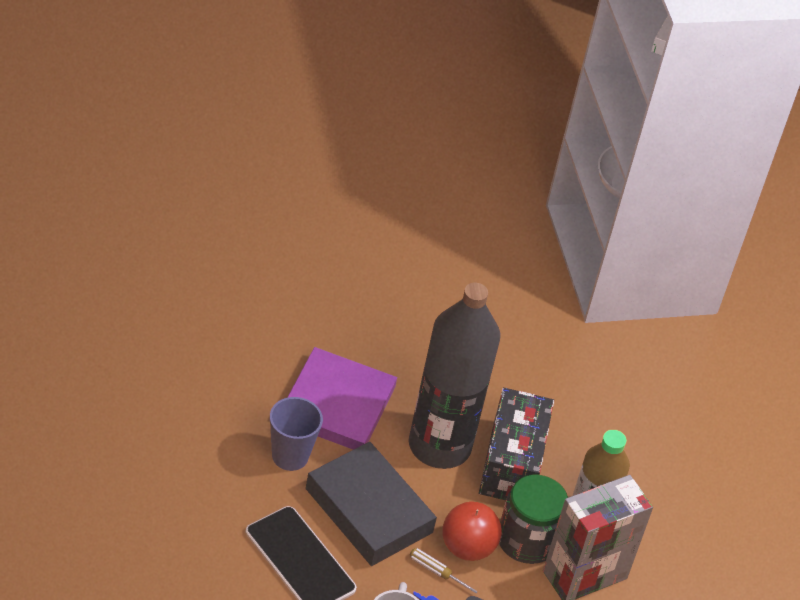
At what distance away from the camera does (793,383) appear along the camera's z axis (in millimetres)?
3233

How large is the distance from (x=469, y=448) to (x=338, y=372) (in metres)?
0.214

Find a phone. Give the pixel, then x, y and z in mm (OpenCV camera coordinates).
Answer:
(299, 557), at (-130, 332, 2904)

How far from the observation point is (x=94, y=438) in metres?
2.999

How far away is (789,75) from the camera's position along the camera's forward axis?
2950 mm

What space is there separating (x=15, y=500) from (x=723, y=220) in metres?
1.046

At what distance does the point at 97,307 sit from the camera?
3153 mm

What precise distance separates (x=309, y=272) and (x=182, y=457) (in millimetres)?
390

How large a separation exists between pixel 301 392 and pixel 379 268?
0.288 metres

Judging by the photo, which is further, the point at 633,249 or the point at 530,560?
the point at 633,249

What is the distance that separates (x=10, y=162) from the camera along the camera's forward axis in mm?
3318

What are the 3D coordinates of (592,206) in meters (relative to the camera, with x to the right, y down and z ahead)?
(0.274, -0.133, 3.207)

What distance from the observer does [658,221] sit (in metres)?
3.120

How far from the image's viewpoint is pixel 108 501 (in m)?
2.933

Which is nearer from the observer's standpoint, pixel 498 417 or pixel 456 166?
pixel 498 417

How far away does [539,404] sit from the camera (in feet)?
9.988

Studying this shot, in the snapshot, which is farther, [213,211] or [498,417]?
[213,211]

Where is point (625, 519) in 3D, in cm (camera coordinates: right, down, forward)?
(28.4, 27.6, 283.0)
